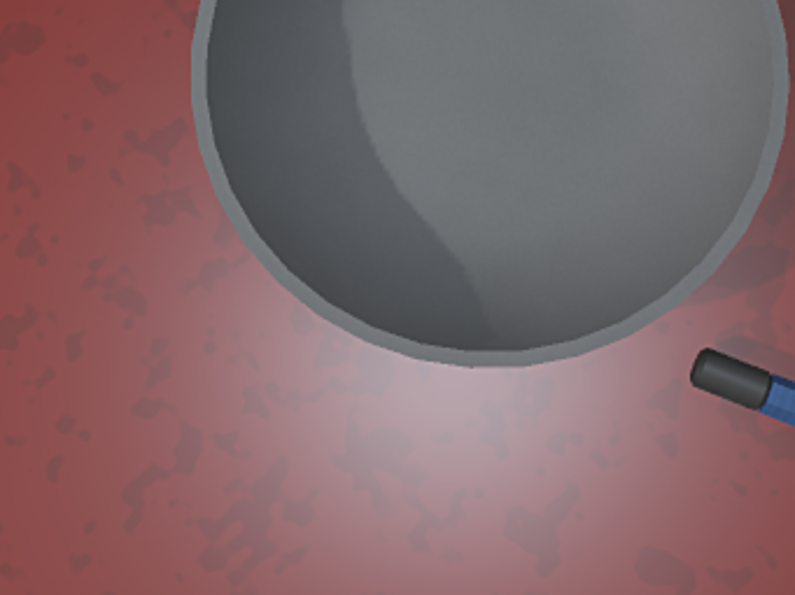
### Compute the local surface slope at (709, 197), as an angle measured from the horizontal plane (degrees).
51°

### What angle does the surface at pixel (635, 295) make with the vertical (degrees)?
34°

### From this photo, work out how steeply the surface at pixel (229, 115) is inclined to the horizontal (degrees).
56°

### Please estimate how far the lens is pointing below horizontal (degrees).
84°

